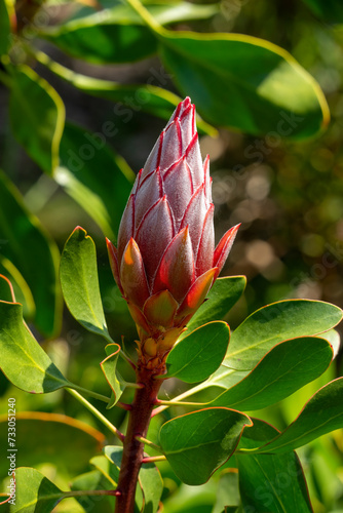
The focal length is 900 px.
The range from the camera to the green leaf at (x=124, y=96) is 43.9 cm.
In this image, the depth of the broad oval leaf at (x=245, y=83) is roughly 41.2 cm.
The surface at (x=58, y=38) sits 44.5 cm from the camera.
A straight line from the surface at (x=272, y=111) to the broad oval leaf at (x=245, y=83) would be 1.8 cm long.
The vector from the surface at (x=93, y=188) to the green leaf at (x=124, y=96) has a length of 4.8 cm.
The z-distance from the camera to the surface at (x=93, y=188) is 43.6 cm.
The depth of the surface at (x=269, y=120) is 41.0 cm.
